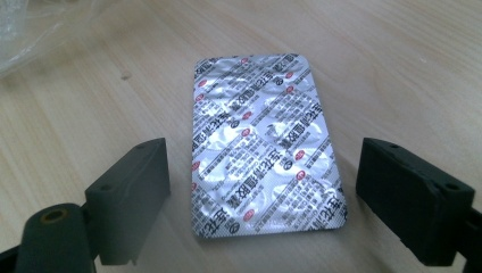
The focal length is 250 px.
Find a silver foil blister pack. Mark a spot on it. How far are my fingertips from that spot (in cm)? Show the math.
Where the fingertips would meet: pixel (260, 150), depth ≈ 11.2 cm
Silver foil blister pack: pixel (266, 190), depth ≈ 9.8 cm
Forward = object depth - fingertip depth = 9.8 - 11.2 = -1.4 cm
Right of the fingertips ≈ 0.1 cm
Down from the fingertips ≈ 1.5 cm
Straight-line distance = √(forward² + right² + down²) = √((-1.4)² + 0.1² + 1.5²) = 2.1 cm
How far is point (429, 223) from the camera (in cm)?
6.2
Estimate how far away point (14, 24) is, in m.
0.113
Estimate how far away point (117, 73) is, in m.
0.134
